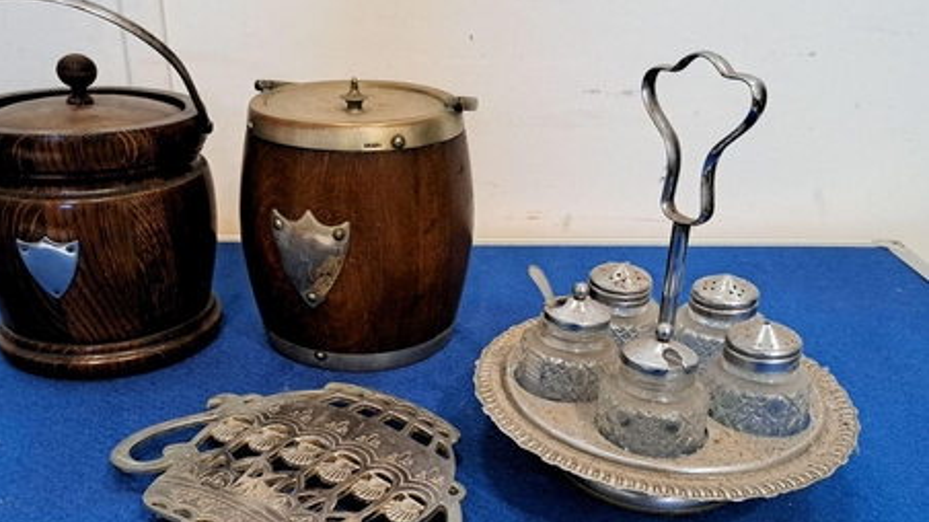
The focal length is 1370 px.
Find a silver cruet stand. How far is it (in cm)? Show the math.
Location: (722, 442)
Endpoints: (669, 512), (685, 56)
Apparent span = sqrt((685 - 669)**2 + (512 - 56)**2) = 456 px
True span ~ 21.9 cm
Depth = focal length * true span / apparent span = 1370 * 21.9 / 456 = 65.8 cm
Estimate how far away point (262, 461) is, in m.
0.707
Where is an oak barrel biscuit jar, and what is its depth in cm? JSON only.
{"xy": [91, 214], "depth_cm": 75.6}
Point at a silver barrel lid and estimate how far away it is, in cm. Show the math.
Location: (356, 116)
Endpoints: (247, 114), (475, 107)
Apparent span = sqrt((475 - 247)**2 + (114 - 107)**2) = 228 px
True span ~ 12.9 cm
Depth = focal length * true span / apparent span = 1370 * 12.9 / 228 = 77.5 cm
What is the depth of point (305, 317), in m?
0.804
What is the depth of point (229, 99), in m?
1.002
